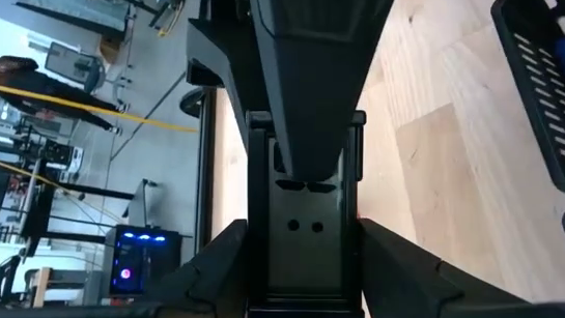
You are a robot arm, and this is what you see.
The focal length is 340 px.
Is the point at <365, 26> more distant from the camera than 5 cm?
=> yep
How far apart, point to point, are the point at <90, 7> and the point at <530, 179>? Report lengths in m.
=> 6.764 m
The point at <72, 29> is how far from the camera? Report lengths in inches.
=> 220.1 in
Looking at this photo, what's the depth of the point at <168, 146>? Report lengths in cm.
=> 322.1 cm
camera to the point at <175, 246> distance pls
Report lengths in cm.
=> 225.3 cm
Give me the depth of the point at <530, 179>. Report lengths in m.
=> 0.201 m
